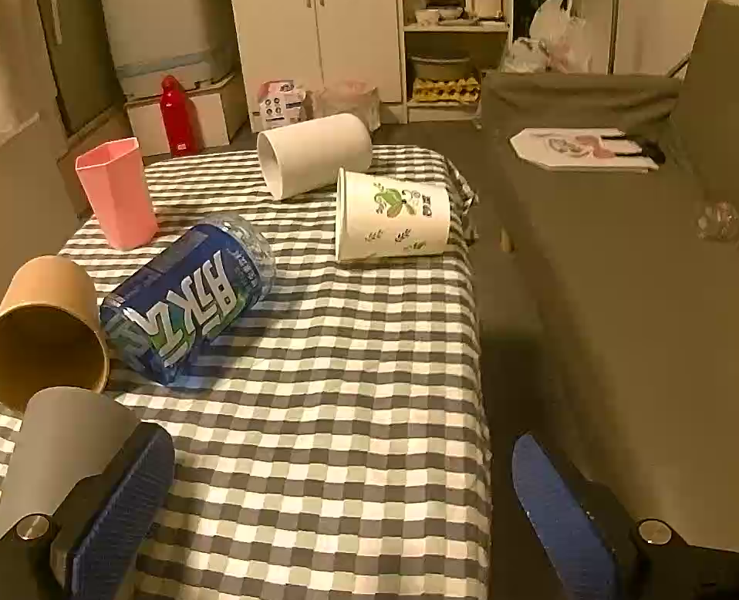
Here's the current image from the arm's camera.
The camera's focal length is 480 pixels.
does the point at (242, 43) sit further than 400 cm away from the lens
Nope.
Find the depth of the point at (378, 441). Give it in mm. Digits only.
244
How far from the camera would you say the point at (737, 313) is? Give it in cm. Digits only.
57.5
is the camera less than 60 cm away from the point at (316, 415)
Yep.
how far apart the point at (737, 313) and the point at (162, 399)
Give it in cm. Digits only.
76.7
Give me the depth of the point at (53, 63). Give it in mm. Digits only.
1328
